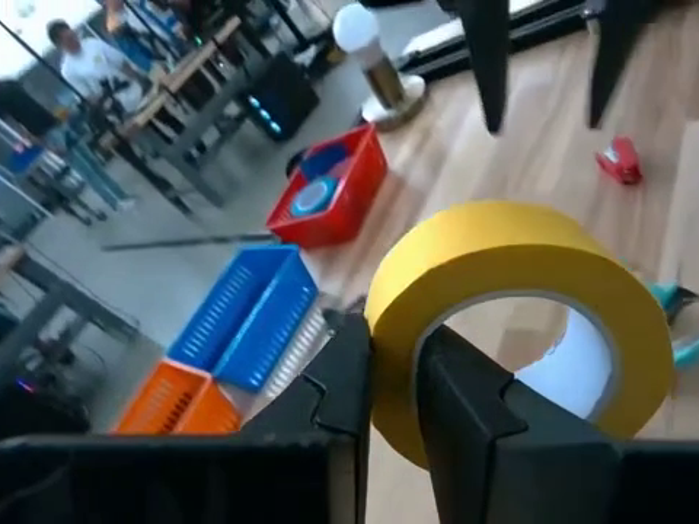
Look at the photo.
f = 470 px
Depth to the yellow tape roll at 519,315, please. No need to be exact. 0.3 metres
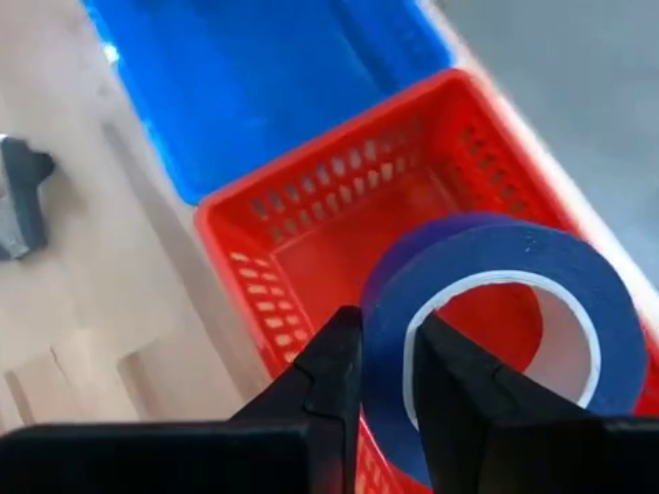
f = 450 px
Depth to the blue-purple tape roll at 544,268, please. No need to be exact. 0.1 metres
